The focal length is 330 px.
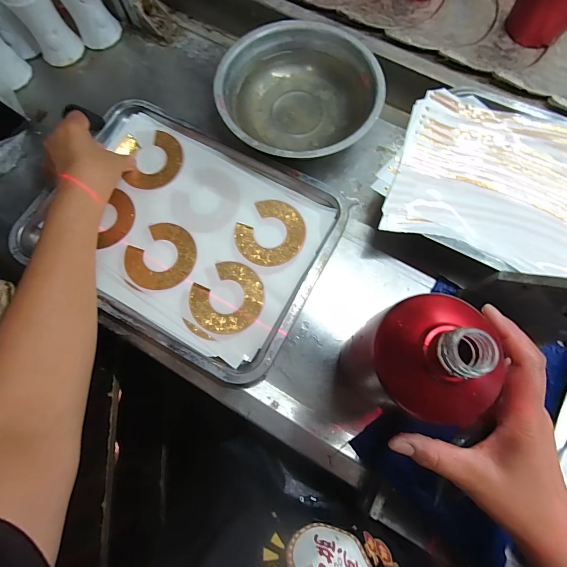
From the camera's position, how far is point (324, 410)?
35.5 cm

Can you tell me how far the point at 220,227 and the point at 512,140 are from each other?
1.157ft

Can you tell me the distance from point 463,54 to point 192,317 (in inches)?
19.28

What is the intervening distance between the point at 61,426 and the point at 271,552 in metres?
0.19

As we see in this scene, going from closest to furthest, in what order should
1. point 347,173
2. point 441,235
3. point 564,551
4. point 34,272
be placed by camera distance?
1. point 564,551
2. point 34,272
3. point 441,235
4. point 347,173

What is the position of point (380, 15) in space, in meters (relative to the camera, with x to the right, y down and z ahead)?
(0.135, -0.373, 0.462)

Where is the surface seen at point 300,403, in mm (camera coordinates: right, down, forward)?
(18, 129, 357)

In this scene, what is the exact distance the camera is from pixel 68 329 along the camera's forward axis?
0.29 m

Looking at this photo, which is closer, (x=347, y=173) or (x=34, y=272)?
(x=34, y=272)

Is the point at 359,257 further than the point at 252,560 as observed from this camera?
Yes

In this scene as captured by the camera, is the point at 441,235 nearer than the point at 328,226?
Yes

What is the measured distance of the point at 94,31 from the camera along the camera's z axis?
0.48 meters

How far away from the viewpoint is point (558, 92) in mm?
424

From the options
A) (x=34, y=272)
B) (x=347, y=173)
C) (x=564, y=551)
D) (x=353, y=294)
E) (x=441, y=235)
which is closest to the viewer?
(x=564, y=551)

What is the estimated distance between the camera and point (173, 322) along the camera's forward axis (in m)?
0.37

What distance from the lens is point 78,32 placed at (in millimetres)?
490

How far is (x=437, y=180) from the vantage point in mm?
370

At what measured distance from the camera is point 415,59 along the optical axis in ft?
1.42

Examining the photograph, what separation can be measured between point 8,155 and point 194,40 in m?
0.31

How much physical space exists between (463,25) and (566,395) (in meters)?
0.49

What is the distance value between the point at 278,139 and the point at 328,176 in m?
0.08

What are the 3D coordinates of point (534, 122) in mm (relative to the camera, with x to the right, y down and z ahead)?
(286, -184, 380)

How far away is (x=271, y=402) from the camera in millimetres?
354
